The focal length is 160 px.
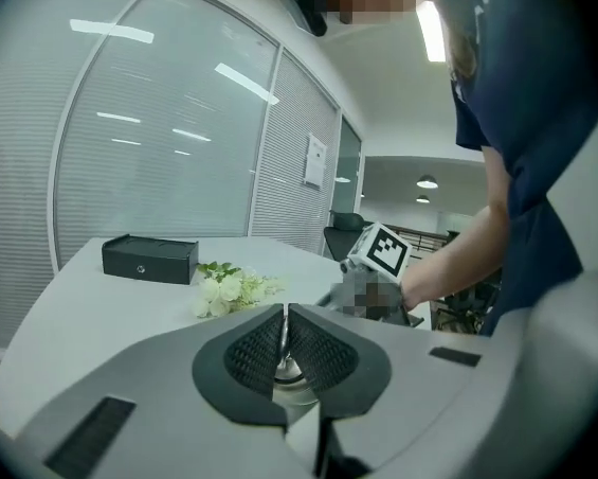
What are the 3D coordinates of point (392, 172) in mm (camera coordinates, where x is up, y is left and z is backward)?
(1229, -1768, -2648)

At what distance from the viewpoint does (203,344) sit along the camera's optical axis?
0.167 feet

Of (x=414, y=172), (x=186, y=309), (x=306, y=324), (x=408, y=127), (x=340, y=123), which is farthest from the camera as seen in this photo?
(x=414, y=172)

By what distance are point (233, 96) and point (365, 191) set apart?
281.7cm

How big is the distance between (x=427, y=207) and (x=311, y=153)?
233.8cm

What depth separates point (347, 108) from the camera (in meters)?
1.781

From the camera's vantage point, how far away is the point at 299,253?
2.709 ft

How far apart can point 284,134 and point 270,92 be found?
33.6cm

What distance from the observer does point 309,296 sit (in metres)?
0.424

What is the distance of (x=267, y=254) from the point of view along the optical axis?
0.712 meters

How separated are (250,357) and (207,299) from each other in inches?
8.54

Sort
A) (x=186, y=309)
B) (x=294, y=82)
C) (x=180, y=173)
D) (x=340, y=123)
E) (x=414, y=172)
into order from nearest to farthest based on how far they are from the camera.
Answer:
(x=186, y=309) < (x=180, y=173) < (x=294, y=82) < (x=340, y=123) < (x=414, y=172)

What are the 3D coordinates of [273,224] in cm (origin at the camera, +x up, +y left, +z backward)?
(12.0, 19.9, -123.1)

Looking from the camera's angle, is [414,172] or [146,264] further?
[414,172]

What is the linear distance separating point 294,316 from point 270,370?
37 millimetres

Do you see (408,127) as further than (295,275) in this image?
Yes

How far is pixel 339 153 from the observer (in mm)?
1852

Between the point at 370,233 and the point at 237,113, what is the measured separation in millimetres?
1064

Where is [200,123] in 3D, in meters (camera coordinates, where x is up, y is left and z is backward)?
(0.623, 0.522, -0.637)

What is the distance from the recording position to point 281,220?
1.287 metres

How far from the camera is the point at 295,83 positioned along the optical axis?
3.436 feet

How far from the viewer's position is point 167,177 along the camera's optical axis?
0.602 metres

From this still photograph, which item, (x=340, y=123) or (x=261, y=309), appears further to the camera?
(x=340, y=123)
